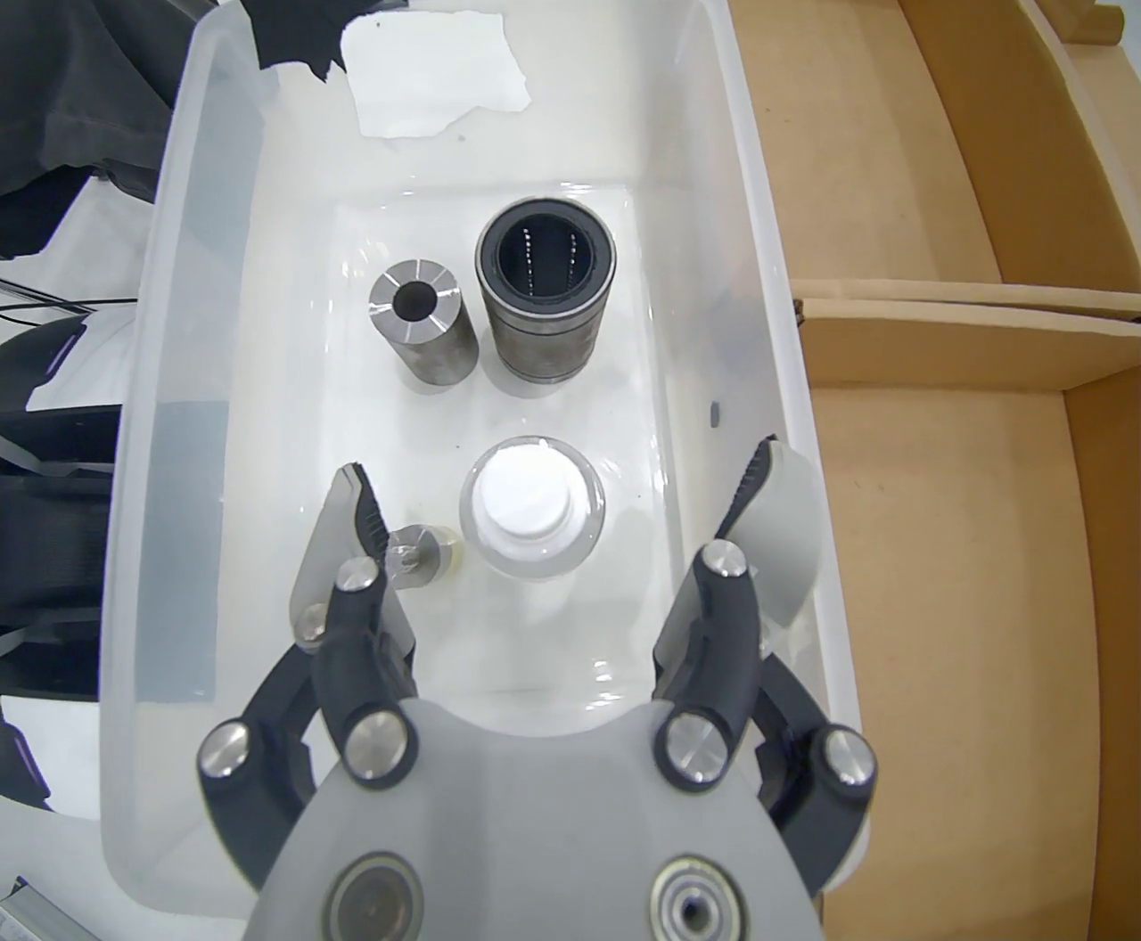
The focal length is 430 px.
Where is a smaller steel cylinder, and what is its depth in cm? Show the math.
Position in the image: (417, 312)
Edges: (388, 270), (471, 370)
Size in the image = sqrt((471 - 388)**2 + (370 - 270)**2) = 130 px
Actual size ~ 5.6 cm
Distance = focal length * actual size / size in the image = 430 * 5.6 / 130 = 18.5 cm
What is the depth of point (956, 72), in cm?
23.3
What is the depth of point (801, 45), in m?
0.252
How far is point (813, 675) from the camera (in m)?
0.108
